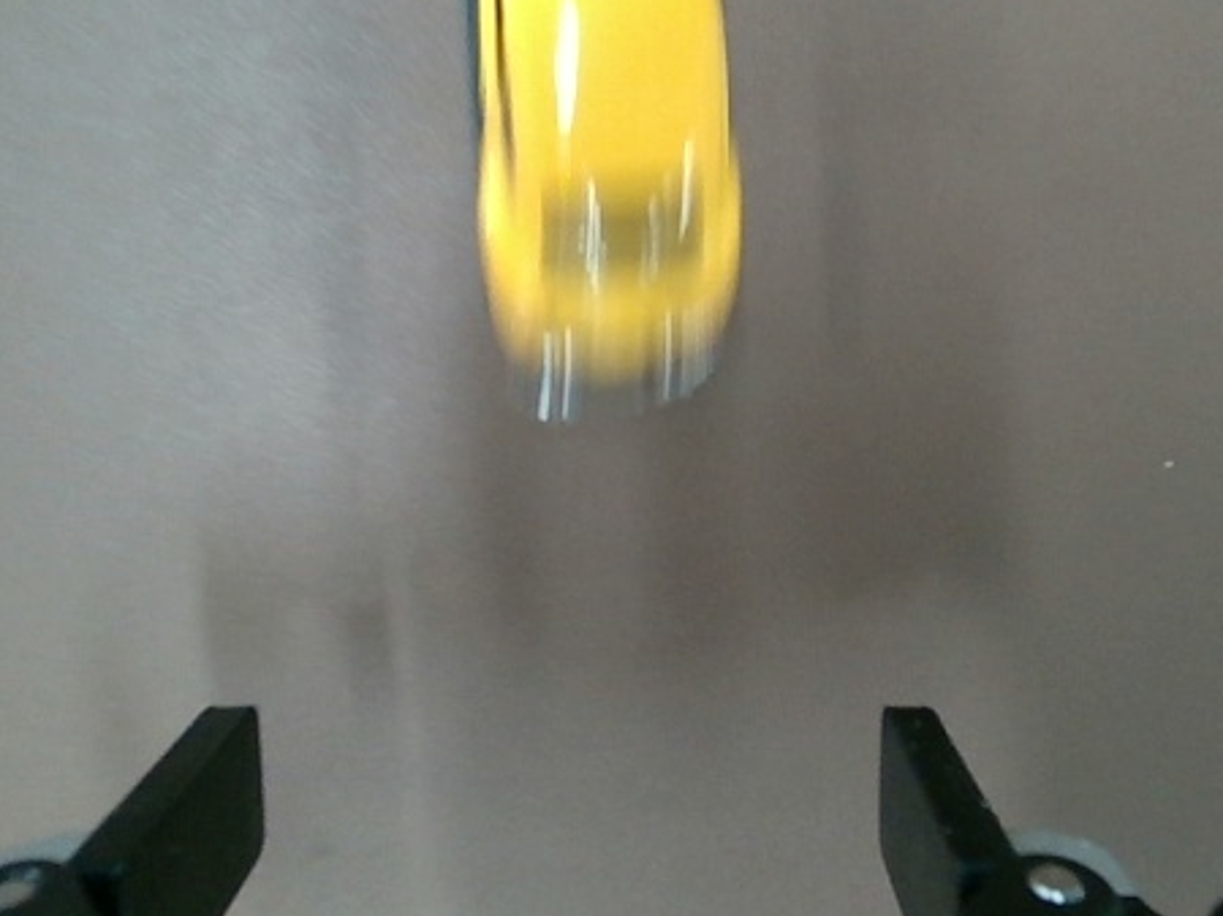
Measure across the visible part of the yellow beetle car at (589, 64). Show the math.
Physical size ≈ 3.6 cm
Opposite edges: (477, 72), (724, 56)
Apparent size = √((724 - 477)² + (72 - 56)²) = 248 px
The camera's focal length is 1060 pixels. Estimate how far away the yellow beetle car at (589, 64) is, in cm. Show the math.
Depth = focal length · physical size / apparent size = 1060 · 3.6 / 248 = 15.4 cm
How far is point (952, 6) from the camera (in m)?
0.208
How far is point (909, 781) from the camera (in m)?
0.131
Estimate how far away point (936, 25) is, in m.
0.208
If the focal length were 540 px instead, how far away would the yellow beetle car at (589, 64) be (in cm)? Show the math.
Depth = focal length · physical size / apparent size = 540 · 3.6 / 248 = 7.8 cm
